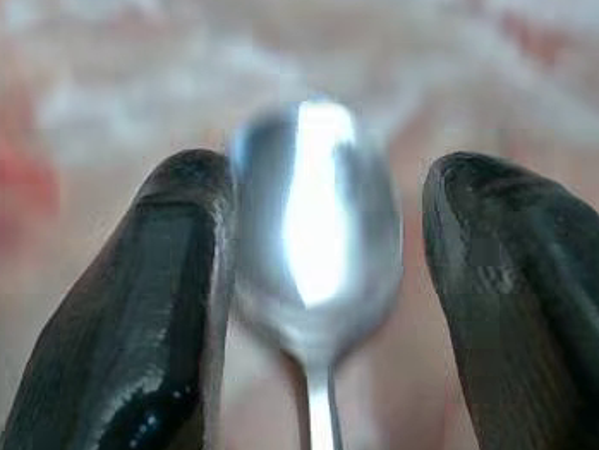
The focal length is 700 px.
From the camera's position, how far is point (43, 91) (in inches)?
7.64

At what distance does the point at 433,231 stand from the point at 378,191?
5.6cm

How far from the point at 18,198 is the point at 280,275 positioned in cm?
6.9

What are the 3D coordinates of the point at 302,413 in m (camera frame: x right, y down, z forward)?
(0.000, 0.032, 0.122)

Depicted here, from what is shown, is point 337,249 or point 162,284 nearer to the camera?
point 162,284

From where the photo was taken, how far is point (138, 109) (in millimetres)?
190

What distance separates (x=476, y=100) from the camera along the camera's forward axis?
0.666ft

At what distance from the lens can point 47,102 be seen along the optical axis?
191 millimetres

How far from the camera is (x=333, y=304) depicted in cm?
13.5

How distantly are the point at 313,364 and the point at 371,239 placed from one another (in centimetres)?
3.2

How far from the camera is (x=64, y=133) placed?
180 mm

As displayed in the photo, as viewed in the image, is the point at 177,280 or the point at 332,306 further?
the point at 332,306

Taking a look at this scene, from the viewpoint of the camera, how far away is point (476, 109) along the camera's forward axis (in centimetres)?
20.0

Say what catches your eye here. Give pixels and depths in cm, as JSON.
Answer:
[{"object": "spoon", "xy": [314, 231], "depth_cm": 14.3}]

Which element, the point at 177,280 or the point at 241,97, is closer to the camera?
the point at 177,280

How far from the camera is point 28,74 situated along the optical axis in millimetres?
200

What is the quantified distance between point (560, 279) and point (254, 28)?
0.178 metres

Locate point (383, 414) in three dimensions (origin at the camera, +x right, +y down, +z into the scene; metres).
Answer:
(0.014, 0.032, 0.122)
